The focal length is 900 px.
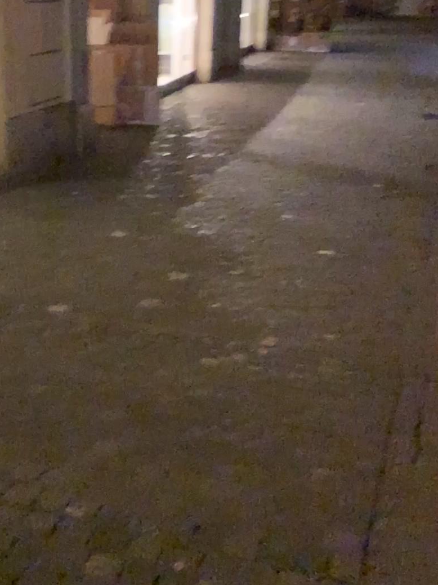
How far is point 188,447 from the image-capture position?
286 cm

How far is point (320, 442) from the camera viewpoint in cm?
295

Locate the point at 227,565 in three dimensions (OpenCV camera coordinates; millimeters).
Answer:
(19, 691, 2303)

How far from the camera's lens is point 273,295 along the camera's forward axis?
14.0 feet

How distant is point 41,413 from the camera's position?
3003mm

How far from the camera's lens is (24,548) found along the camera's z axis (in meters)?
2.29

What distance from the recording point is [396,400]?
329cm

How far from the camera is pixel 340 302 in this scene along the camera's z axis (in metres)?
4.20

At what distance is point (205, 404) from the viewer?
10.3ft

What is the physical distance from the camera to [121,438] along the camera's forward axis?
288cm

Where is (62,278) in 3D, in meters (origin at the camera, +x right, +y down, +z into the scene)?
(-0.76, -0.07, 4.30)
